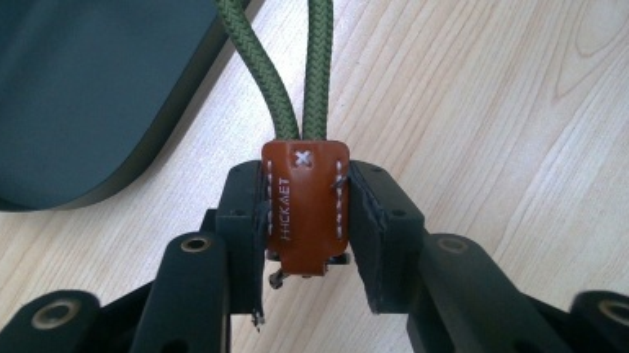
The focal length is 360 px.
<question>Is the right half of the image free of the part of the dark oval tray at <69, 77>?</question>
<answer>Yes.</answer>
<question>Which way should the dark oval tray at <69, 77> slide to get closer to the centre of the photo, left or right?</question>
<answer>Right.</answer>
